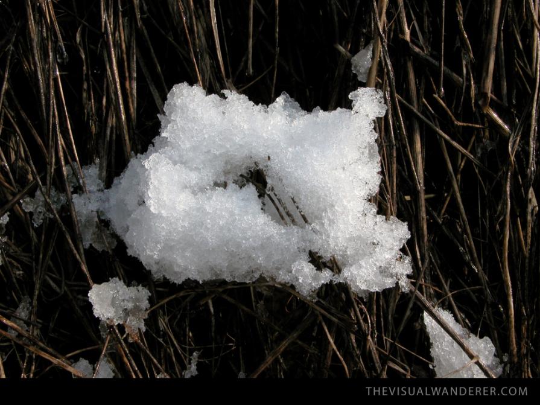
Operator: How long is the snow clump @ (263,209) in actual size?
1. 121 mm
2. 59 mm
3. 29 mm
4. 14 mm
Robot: 1. 121 mm
